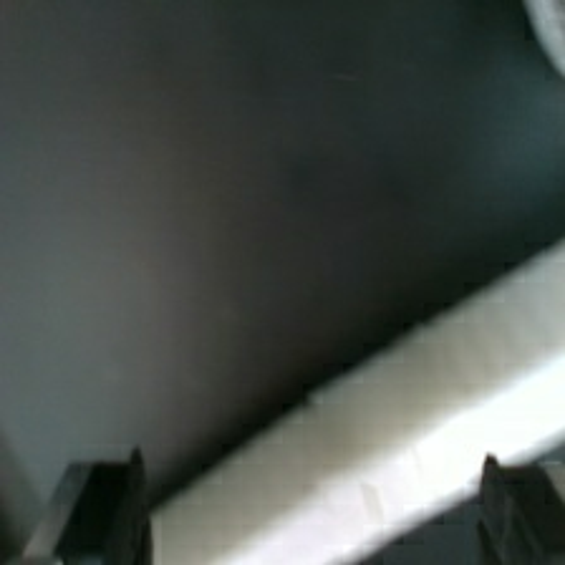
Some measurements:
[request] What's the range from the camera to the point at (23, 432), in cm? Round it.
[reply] Around 16 cm.
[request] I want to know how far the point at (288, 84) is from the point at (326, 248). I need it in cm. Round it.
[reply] About 4 cm.
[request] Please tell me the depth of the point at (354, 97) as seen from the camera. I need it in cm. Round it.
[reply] Maybe 14 cm.
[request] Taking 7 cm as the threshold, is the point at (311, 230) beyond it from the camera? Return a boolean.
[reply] True
